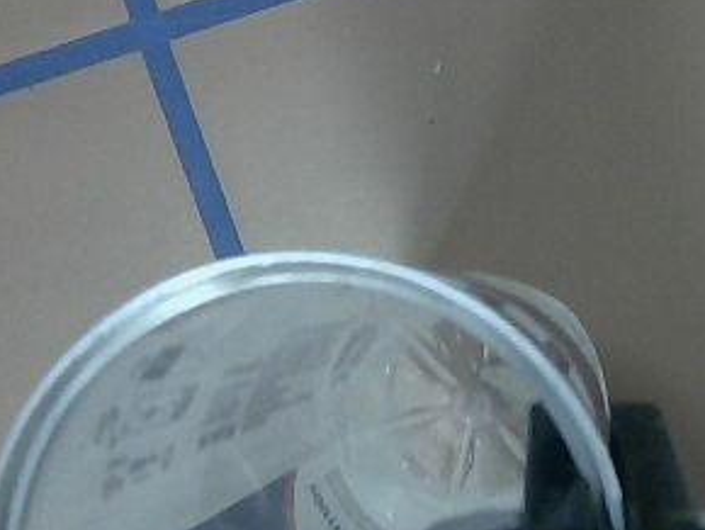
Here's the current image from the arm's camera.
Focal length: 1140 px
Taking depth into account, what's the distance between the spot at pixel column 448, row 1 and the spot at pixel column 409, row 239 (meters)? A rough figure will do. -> Around 0.08 m, point to point.
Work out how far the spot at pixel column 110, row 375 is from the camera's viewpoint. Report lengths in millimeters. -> It's roughly 202 mm from the lens.
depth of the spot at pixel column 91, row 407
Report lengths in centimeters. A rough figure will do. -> I'd estimate 20 cm.
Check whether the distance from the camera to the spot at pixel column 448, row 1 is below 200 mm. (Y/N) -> N
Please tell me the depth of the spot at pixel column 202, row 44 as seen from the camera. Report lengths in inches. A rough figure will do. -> Around 15 in.
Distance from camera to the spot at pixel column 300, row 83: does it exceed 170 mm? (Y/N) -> Y
